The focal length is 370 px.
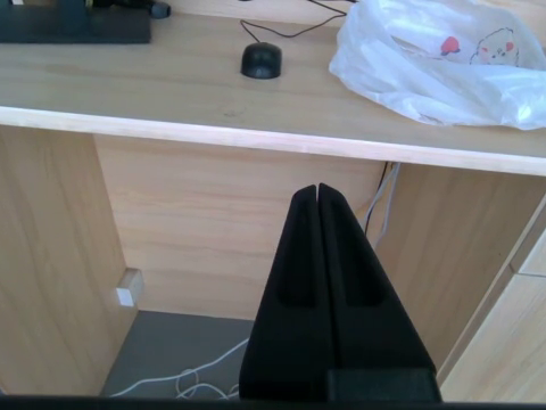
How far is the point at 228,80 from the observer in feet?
1.507

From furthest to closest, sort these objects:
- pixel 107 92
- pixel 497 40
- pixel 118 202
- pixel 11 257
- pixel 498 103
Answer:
pixel 118 202
pixel 11 257
pixel 497 40
pixel 107 92
pixel 498 103

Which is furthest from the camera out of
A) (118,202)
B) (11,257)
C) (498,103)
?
(118,202)

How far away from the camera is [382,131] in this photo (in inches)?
14.13

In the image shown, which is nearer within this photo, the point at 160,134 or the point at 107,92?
the point at 160,134

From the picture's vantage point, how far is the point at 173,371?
3.746 ft

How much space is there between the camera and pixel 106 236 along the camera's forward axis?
1.023 meters

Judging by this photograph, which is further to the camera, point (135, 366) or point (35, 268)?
point (135, 366)

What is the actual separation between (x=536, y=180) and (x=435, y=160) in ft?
0.450

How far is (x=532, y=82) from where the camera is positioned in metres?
0.312

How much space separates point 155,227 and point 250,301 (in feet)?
1.335

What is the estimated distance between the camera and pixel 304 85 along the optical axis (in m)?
0.456

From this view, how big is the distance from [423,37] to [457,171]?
21.0 cm

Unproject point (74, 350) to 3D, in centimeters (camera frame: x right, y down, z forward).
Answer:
(-49.6, 36.4, 92.5)

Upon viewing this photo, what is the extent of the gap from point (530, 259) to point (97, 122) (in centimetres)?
47.8

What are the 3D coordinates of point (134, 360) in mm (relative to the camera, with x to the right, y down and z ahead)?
(-439, 495, 1169)

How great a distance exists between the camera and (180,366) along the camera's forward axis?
1.153m

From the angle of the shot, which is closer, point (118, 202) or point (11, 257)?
point (11, 257)

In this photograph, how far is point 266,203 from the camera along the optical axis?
0.977 m

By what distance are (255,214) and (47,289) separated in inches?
19.95

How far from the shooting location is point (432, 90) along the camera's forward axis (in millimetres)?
366

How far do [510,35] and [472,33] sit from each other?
5.5 cm

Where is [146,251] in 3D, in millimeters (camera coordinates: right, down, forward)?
(-386, 143, 1132)
